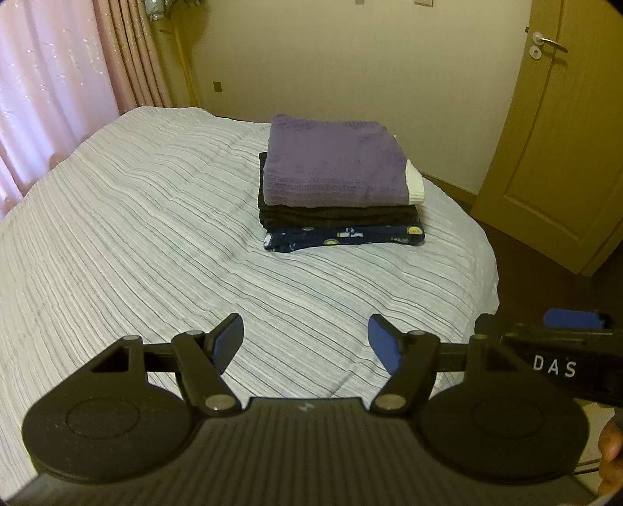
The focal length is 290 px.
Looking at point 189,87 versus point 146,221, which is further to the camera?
point 189,87

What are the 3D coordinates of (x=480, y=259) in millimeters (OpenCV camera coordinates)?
(358, 11, 543)

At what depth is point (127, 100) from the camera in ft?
4.724

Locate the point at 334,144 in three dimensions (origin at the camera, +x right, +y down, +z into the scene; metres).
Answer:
(0.046, -0.208, 0.532)

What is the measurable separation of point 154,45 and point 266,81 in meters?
0.862

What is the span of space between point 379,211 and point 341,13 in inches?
50.62

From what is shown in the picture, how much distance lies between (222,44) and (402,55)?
123.4cm

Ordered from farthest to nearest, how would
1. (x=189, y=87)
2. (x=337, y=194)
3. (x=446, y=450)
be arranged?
(x=189, y=87) > (x=337, y=194) > (x=446, y=450)

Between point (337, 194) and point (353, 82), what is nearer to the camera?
point (337, 194)

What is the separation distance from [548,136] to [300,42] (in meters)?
1.374

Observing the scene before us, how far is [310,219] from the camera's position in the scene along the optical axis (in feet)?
1.743

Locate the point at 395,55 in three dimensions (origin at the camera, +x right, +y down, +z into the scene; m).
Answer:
(0.416, -0.978, 1.155)

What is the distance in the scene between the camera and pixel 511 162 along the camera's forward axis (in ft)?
3.554

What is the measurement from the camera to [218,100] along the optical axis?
198.9cm

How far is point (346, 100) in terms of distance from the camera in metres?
1.496

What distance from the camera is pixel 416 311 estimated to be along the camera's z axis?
0.444 m

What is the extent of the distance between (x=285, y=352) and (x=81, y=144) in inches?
51.53

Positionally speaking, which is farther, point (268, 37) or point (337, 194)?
point (268, 37)

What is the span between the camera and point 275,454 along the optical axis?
46 millimetres

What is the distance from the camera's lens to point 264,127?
0.858m

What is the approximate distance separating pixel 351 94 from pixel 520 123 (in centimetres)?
91.5

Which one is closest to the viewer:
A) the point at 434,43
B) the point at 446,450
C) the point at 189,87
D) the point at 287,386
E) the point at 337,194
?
the point at 446,450

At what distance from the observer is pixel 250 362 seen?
1.314ft
